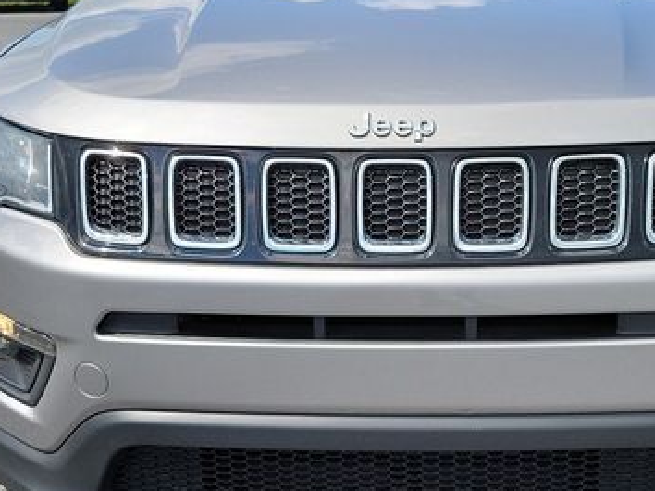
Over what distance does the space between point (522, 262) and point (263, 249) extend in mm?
420

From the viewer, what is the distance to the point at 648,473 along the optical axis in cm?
199

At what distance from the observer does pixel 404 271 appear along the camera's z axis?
186 centimetres

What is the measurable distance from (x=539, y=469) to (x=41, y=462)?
864 millimetres

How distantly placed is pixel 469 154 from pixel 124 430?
0.73m

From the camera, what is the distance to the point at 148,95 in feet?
6.53

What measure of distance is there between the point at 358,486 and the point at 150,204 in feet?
1.96

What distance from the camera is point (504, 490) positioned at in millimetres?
2017

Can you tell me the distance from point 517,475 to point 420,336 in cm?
32

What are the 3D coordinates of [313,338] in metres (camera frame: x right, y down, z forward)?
(-0.02, 0.15, 1.91)

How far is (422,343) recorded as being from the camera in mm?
1869

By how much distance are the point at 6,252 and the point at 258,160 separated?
483 millimetres

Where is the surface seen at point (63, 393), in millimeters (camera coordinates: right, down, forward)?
(-441, 248, 2020)

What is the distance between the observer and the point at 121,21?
2.42 m

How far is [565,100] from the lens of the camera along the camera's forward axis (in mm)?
1888

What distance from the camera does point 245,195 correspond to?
1.91 m

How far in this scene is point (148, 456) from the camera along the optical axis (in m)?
2.08

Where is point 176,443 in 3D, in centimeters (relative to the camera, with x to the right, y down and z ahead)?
(-25, 32, 197)
